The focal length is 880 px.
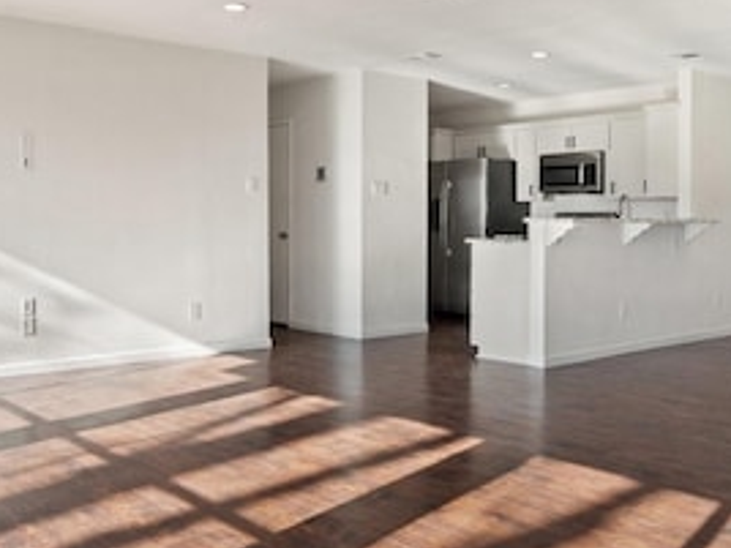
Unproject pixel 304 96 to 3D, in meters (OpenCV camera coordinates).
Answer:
(-0.60, -1.76, 8.62)

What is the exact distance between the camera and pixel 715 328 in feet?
28.4

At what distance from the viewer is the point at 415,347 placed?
25.2 ft

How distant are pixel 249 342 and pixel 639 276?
345 cm

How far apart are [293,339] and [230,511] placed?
4.61 m

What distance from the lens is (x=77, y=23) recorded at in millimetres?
6190

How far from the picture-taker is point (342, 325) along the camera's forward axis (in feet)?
27.3

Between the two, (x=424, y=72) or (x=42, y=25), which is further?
(x=424, y=72)

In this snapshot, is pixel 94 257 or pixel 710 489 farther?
pixel 94 257

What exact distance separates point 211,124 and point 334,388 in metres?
2.54

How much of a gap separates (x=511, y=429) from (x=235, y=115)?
3.74 metres

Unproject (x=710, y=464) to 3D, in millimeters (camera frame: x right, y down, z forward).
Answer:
(1609, 879, 4165)

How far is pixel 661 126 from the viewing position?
337 inches

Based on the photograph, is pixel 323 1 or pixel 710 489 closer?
pixel 710 489

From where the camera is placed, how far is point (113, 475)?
13.0ft

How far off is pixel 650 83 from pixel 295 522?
6.76 meters

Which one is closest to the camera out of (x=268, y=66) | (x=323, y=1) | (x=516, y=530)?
(x=516, y=530)

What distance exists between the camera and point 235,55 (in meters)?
7.23

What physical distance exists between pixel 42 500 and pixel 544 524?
6.51 ft

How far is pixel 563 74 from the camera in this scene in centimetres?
820

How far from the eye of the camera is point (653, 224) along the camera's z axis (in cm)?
768

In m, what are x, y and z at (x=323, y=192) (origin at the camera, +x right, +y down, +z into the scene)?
(-0.40, -0.80, 8.44)

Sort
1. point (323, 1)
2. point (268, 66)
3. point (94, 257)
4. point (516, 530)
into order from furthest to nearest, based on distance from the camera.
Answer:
point (268, 66) > point (94, 257) > point (323, 1) > point (516, 530)
